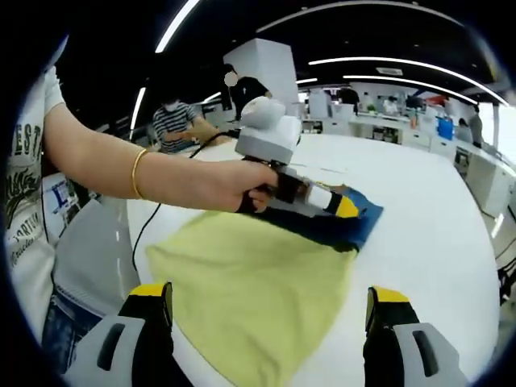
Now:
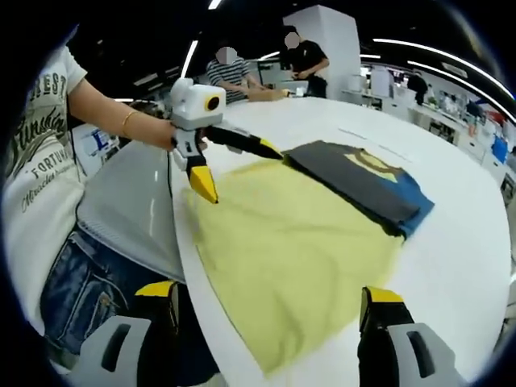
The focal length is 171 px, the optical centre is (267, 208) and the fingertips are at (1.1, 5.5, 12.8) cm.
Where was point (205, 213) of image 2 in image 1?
[167, 269]
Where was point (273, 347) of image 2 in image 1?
[254, 378]
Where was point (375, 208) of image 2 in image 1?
[322, 230]
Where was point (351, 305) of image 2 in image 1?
[317, 328]
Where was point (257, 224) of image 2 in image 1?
[214, 273]
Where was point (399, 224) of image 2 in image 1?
[349, 239]
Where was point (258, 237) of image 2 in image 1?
[217, 284]
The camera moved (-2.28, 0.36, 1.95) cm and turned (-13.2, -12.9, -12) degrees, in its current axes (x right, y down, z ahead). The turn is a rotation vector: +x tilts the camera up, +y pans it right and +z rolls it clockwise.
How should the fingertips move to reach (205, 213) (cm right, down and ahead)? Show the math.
In image 1: (167, 269)
Lens distortion: too large to triangulate
Estimated depth ≈ 29.0 cm
Right of the camera ≈ -10.8 cm
Down from the camera ≈ 0.9 cm
Offset = (right, down, depth) − fingertips = (-10.8, 0.9, 29.0) − (1.1, 5.5, 12.8) = (-11.9, -4.6, 16.2) cm
Between the fingers? no
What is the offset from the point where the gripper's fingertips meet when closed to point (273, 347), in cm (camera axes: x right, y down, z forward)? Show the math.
In image 1: (254, 378)
Lens distortion: too large to triangulate
Estimated depth ≈ 12.8 cm
Right of the camera ≈ 0.6 cm
Down from the camera ≈ 13.8 cm
Offset = (right, down, depth) − fingertips = (0.6, 13.8, 12.8) − (1.1, 5.5, 12.8) = (-0.5, 8.3, 0.0) cm
Between the fingers? no
